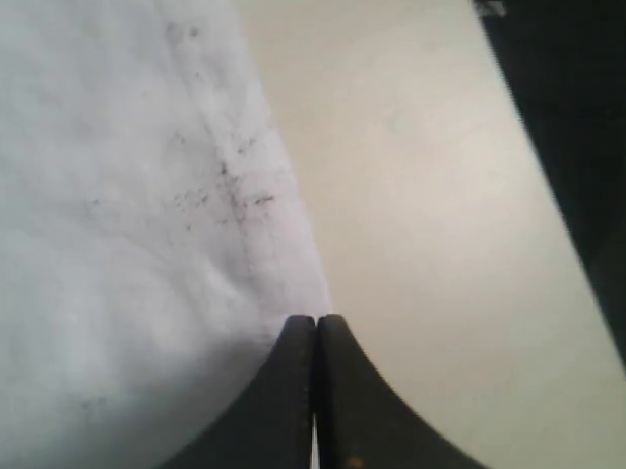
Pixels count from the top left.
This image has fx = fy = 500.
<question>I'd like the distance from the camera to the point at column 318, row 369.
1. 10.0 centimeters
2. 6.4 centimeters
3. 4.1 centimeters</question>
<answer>1. 10.0 centimeters</answer>
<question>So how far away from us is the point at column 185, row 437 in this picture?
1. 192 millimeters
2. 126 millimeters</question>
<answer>2. 126 millimeters</answer>
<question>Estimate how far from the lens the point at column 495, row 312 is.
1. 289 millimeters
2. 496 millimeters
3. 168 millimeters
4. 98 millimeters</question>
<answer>3. 168 millimeters</answer>
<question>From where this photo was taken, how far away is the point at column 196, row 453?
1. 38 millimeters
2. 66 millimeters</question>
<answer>2. 66 millimeters</answer>
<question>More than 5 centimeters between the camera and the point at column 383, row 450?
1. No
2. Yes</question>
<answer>2. Yes</answer>
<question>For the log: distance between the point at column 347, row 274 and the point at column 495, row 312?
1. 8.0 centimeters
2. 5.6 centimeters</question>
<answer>2. 5.6 centimeters</answer>
